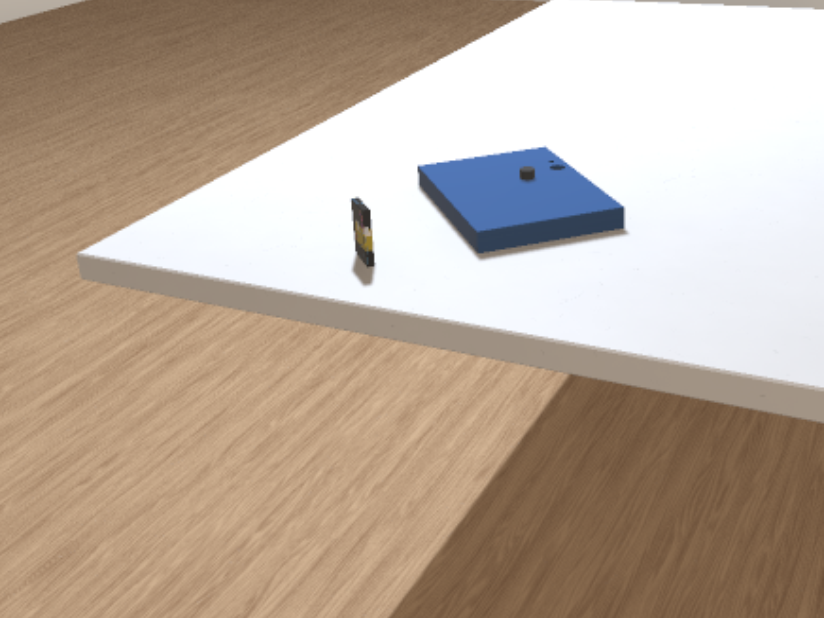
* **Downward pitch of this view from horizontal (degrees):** 27°
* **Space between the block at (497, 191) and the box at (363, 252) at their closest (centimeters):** 10 centimeters
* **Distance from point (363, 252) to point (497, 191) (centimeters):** 18 centimeters
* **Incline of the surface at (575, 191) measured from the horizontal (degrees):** 0°
